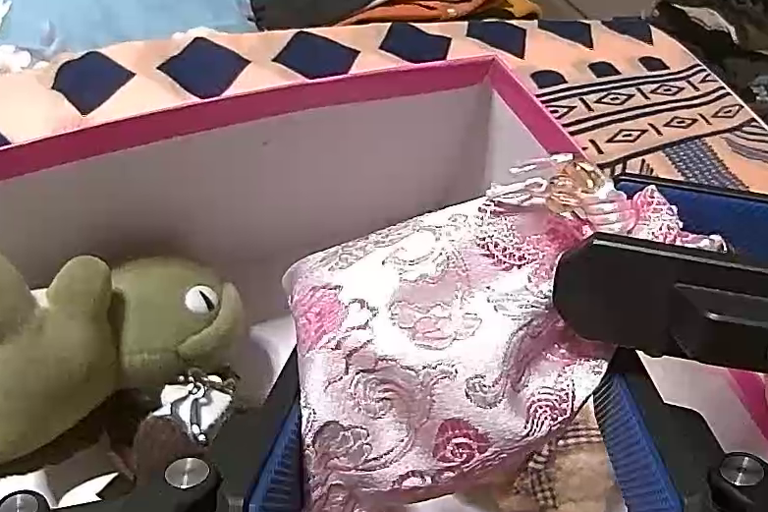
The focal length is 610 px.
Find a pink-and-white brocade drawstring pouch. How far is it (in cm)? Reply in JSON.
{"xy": [445, 355], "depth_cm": 9.8}
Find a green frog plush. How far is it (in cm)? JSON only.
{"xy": [82, 345], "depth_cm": 16.6}
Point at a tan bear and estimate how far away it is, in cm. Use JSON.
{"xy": [563, 492], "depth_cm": 21.6}
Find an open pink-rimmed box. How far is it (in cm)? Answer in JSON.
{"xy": [150, 148], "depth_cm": 19.4}
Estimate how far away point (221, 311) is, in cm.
21.1
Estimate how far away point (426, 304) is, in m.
0.103
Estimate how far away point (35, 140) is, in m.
0.165
